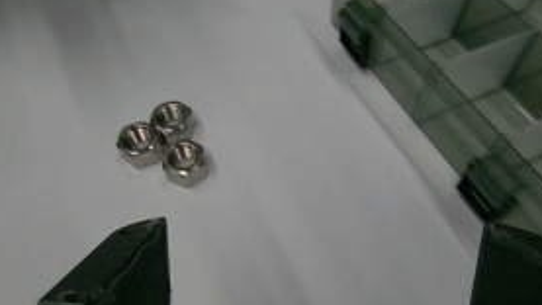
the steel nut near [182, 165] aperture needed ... 0.02 metres
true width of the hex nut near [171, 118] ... 0.02 metres
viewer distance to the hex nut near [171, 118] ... 0.23 metres
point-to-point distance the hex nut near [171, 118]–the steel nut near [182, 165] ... 0.03 metres
